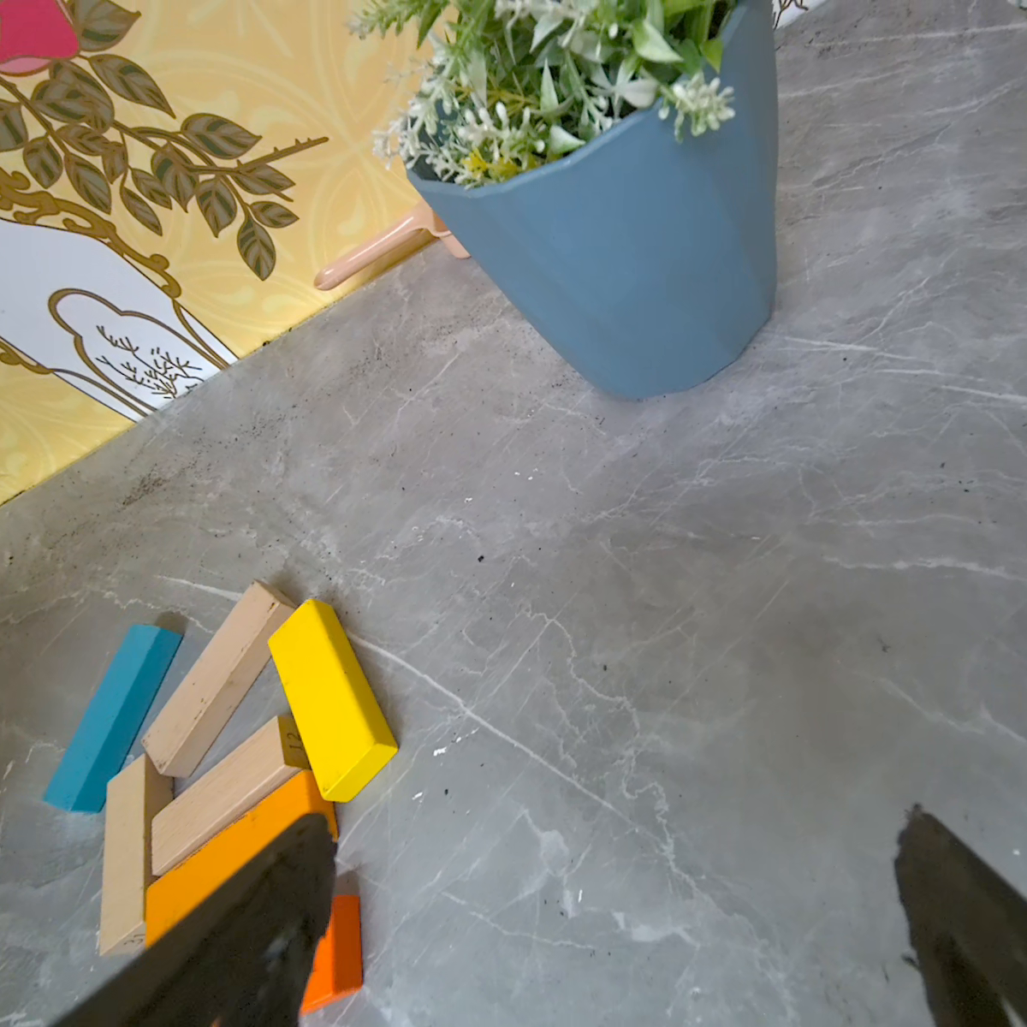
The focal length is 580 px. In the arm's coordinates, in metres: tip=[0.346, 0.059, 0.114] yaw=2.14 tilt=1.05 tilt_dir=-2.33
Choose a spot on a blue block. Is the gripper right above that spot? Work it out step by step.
Blue block: pixel (118, 708)
Where the gripper would land: (740, 870)
Error right in the picture ≈ -0.326 m
Error up in the picture ≈ 0.072 m
Picture right, in the arm's axes = (cos(yaw), sin(yaw)) = (cos(2.14), sin(2.14)) = (-0.539, 0.842)
Picture up, in the arm's axes = (-sin(yaw), cos(yaw)) = (-0.842, -0.539)
Move = error right * picture right + error up * picture up = -0.326 * (-0.539, 0.842) + 0.072 * (-0.842, -0.539) = (0.115, -0.313) m
Target = tip + move = (0.346, 0.059) + (0.115, -0.313) = (0.461, -0.254) m
Length of the move = sqrt(0.115^2 + (-0.313)^2) = 0.333 m
Lined up (within 0.02 m)? 0.333 >= 0.02, so no
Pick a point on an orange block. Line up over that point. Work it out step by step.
Orange block: pixel (335, 975)
Where the gripper would land: (740, 870)
Error right in the picture ≈ -0.143 m
Error up in the picture ≈ -0.031 m
Picture right, in the arm's axes = (cos(yaw), sin(yaw)) = (cos(2.14), sin(2.14)) = (-0.539, 0.842)
Picture up, in the arm's axes = (-sin(yaw), cos(yaw)) = (-0.842, -0.539)
Move = error right * picture right + error up * picture up = -0.143 * (-0.539, 0.842) + (-0.031) * (-0.842, -0.539) = (0.103, -0.104) m
Target = tip + move = (0.346, 0.059) + (0.103, -0.104) = (0.449, -0.045) m
Length of the move = sqrt(0.103^2 + (-0.104)^2) = 0.146 m
Lined up to begin with (within 0.02 m)? 0.146 >= 0.02, so no
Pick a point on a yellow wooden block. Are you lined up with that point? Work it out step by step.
Yellow wooden block: pixel (347, 736)
Where the gripper would land: (740, 870)
Error right in the picture ≈ -0.157 m
Error up in the picture ≈ 0.046 m
Picture right, in the arm's axes = (cos(yaw), sin(yaw)) = (cos(2.14), sin(2.14)) = (-0.539, 0.842)
Picture up, in the arm's axes = (-sin(yaw), cos(yaw)) = (-0.842, -0.539)
Move = error right * picture right + error up * picture up = -0.157 * (-0.539, 0.842) + 0.046 * (-0.842, -0.539) = (0.046, -0.157) m
Target = tip + move = (0.346, 0.059) + (0.046, -0.157) = (0.392, -0.098) m
Length of the move = sqrt(0.046^2 + (-0.157)^2) = 0.164 m
Lined up (within 0.02 m)? 0.164 >= 0.02, so no
